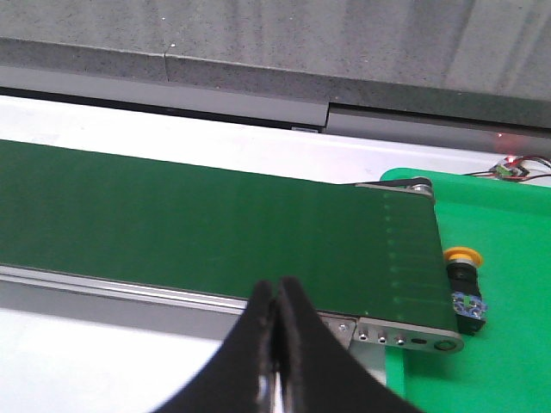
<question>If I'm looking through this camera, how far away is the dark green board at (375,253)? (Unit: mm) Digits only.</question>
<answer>371</answer>
